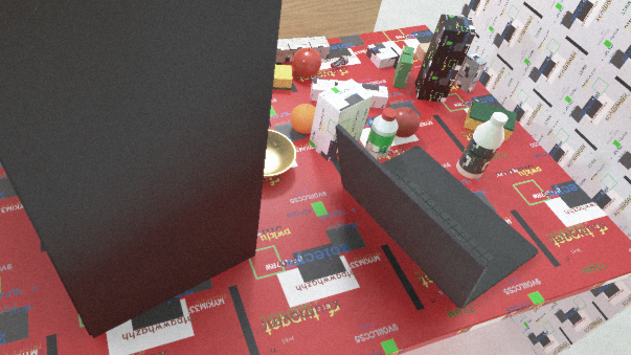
Distance of the box at pixel x=403, y=67 from camera < 300 centimeters? True or false?
true
Tell me which of the spot at x=545, y=132 and the bottle at pixel x=482, y=147 sits nearer to the lens. Answer in a sentence.
The nearer one is the bottle at pixel x=482, y=147.
depth from camera for the spot at x=441, y=344
Answer in a sentence.
It's 154.4 centimeters away.
In this photo, does the spot at x=342, y=124 lie less than 43 centimeters from the point the shot was taken from? True or false?
false
What is the depth value of the spot at x=432, y=168? Tell me briefly.
Around 111.8 centimeters.
In this picture, how far from the camera is the spot at x=341, y=92? Answer in a sentence.
I'd say 103.0 centimeters.
What is the distance between the bottle at pixel x=482, y=147 and the box at pixel x=403, y=67, measured point to point? Tell me briefly.
Estimated: 32.2 centimeters.
How far apart are the spot at x=432, y=168 and the spot at x=545, y=132 in real space, point to point? Tell me briefly.
About 44.6 centimeters apart.
